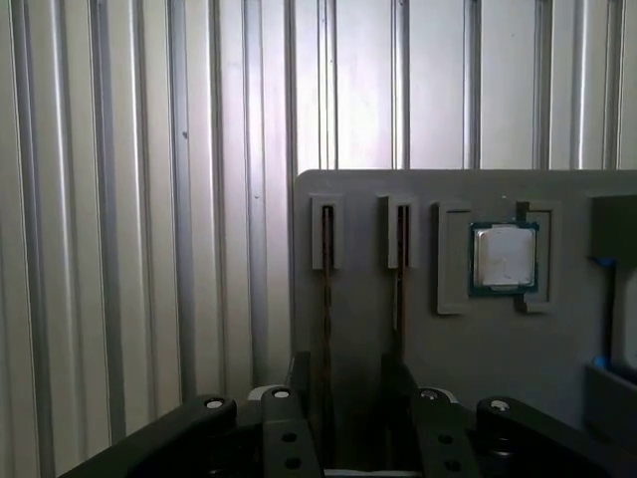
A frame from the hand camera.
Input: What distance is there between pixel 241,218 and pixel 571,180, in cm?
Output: approximately 17.8cm
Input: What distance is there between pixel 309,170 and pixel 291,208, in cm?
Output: approximately 2.3cm
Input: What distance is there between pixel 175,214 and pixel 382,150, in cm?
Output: approximately 11.6cm
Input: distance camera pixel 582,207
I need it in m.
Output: approximately 0.209m
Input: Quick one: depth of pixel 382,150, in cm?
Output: approximately 21.2cm
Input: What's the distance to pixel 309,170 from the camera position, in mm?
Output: approximately 205mm
